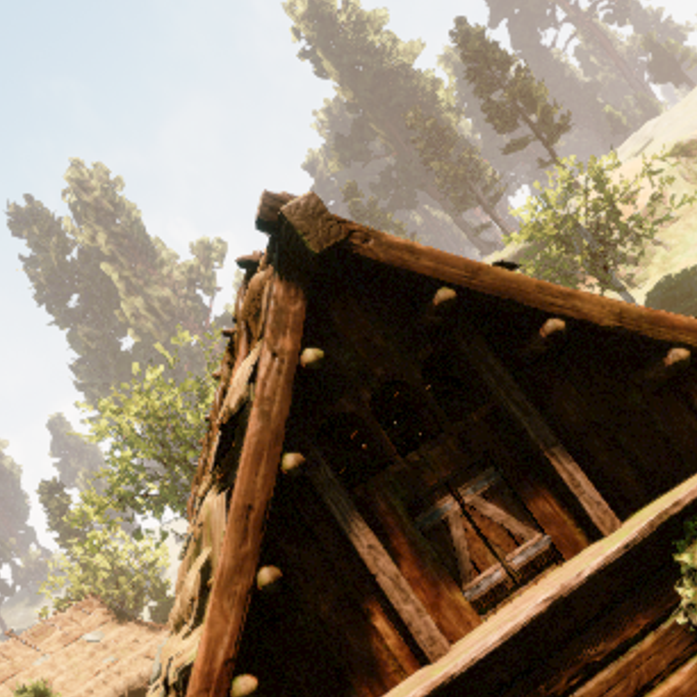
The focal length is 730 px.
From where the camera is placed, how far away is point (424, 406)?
7.33 m

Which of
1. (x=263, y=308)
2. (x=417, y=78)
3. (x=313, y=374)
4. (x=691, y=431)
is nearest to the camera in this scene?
(x=313, y=374)

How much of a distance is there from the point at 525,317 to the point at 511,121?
5737cm

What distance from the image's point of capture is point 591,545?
23.5ft

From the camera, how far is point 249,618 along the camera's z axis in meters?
6.11

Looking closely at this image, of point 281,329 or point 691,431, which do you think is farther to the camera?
point 691,431

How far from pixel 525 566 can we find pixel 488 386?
176 centimetres

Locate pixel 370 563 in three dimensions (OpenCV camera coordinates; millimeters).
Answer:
(168, 1953, 6442)

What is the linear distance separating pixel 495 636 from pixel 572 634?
31.7 inches

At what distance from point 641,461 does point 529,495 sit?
1.24 meters

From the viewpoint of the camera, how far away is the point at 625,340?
7618 mm

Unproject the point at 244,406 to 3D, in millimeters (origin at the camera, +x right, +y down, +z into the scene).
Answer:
(-980, 558, 6619)

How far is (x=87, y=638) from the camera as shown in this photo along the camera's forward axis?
30.4 m

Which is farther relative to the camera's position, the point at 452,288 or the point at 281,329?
the point at 452,288

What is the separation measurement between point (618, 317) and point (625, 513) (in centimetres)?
187

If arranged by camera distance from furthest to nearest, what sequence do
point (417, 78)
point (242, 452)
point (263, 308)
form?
point (417, 78) > point (263, 308) > point (242, 452)

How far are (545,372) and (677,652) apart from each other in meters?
2.83

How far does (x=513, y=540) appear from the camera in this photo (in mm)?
7074

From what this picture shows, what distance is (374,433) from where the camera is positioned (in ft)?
23.1

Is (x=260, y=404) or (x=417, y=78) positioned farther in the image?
(x=417, y=78)

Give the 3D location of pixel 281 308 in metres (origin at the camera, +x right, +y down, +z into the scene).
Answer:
(-0.66, -0.32, 6.75)

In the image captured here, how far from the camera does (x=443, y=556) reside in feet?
22.4

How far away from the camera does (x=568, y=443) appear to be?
756 cm
